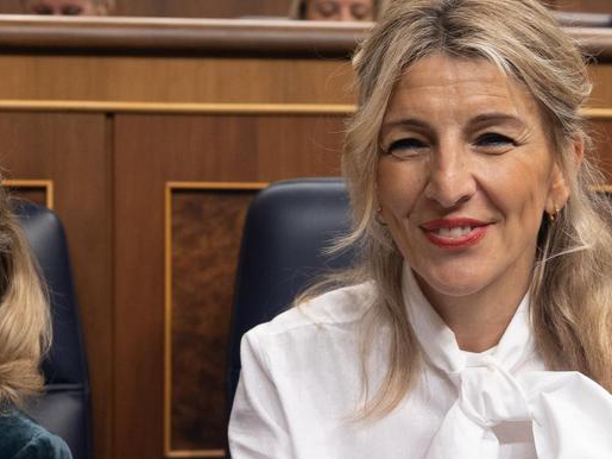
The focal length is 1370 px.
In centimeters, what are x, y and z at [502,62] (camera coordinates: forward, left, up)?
(103, -14, 12)

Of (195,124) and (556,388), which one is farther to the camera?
(195,124)

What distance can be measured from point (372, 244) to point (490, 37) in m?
0.20

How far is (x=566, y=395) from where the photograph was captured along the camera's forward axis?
1.02 meters

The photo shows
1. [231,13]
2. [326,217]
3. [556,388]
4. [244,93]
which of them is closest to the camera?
[556,388]

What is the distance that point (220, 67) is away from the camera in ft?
5.50

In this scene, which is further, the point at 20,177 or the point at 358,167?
the point at 20,177

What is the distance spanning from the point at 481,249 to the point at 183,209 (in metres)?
0.68

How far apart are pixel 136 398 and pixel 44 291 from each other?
33 centimetres

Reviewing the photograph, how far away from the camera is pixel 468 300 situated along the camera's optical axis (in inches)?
42.4

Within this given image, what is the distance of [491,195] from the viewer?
40.5 inches

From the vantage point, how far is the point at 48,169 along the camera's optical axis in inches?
63.7

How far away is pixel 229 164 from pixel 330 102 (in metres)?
0.15

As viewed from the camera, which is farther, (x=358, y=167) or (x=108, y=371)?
(x=108, y=371)

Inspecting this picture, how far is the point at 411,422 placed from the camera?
1.06 m

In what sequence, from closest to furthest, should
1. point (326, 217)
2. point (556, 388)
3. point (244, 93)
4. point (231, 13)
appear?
point (556, 388)
point (326, 217)
point (244, 93)
point (231, 13)

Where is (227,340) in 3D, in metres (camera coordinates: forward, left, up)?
(1.63, 0.09, -0.13)

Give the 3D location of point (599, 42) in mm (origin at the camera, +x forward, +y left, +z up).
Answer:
(1713, -357, 228)

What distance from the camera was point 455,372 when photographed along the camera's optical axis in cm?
104

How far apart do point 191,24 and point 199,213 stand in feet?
0.76

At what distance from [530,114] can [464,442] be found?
0.25m

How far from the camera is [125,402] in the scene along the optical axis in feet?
5.34

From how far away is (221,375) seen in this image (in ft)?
5.40
